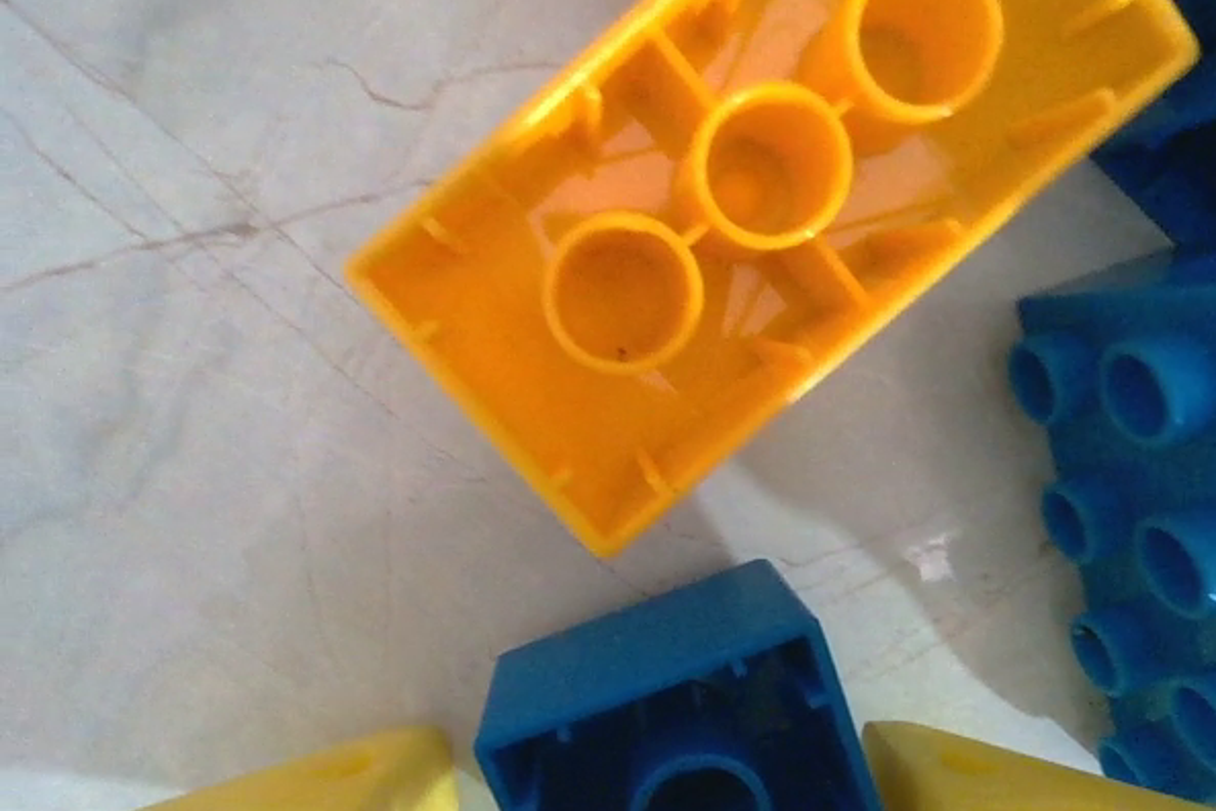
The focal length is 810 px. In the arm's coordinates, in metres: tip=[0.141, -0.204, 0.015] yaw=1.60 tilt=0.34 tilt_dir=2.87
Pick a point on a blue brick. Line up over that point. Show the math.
Blue brick: pixel (670, 756)
Going straight down, the gripper lands at: (650, 765)
Offset right in the image ≈ 0.000 m
Offset up in the image ≈ 0.011 m
Image right, in the arm's axes = (cos(yaw), sin(yaw)) = (cos(1.60), sin(1.60)) = (-0.029, 1.000)
Image up, in the arm's axes = (-sin(yaw), cos(yaw)) = (-1.000, -0.029)
Move = offset right · image right + offset up · image up = 0.000 · (-0.029, 1.000) + 0.011 · (-1.000, -0.029) = (-0.011, 0.000) m
Target = tip + move = (0.141, -0.204) + (-0.011, 0.000) = (0.130, -0.204) m
Distance to move = √((-0.011)² + 0.000²) = 0.011 m
Lined up to begin with (within 0.02 m)? 0.011 < 0.02, so yes
